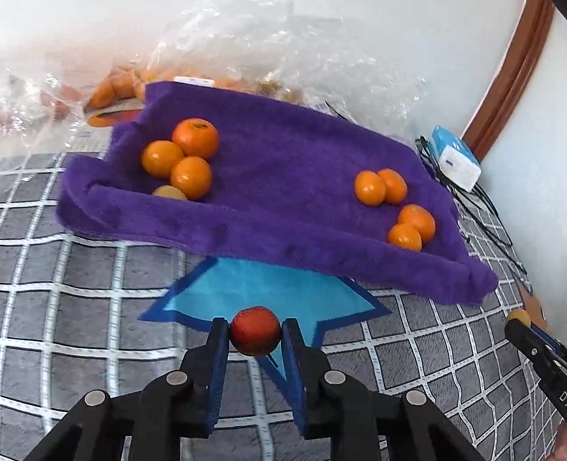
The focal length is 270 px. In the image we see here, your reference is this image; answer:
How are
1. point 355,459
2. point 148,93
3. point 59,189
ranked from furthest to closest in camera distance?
point 148,93 > point 59,189 > point 355,459

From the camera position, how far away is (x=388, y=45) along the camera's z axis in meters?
0.382

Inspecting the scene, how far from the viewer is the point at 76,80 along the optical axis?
8.18 inches

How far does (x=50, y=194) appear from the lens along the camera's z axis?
0.163m

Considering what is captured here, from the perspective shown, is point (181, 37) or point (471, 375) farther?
point (181, 37)

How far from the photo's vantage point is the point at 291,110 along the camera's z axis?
0.307 m

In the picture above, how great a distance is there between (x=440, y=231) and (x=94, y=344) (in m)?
0.323

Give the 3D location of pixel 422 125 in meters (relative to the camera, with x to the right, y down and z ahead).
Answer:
(0.315, -0.239, 0.521)

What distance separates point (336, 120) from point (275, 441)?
1.093 ft

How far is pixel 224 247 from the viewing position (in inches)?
6.83

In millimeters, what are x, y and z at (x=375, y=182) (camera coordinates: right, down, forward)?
(91, -48, 255)

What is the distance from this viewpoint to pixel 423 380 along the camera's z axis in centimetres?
16.3

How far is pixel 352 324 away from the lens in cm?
18.0

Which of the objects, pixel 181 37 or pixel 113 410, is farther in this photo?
pixel 181 37

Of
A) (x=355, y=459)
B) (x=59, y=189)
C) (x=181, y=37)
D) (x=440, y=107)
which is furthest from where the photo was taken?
(x=440, y=107)

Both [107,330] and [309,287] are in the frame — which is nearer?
[107,330]

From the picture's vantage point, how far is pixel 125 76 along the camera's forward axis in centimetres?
28.8

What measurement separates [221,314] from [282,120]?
24.3 centimetres

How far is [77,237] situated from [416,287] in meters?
0.269

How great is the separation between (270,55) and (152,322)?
378 mm

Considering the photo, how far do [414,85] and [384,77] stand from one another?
49 millimetres

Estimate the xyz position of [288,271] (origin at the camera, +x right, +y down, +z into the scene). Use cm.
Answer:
(0.4, 2.9, 19.2)

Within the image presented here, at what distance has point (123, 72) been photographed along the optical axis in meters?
0.288
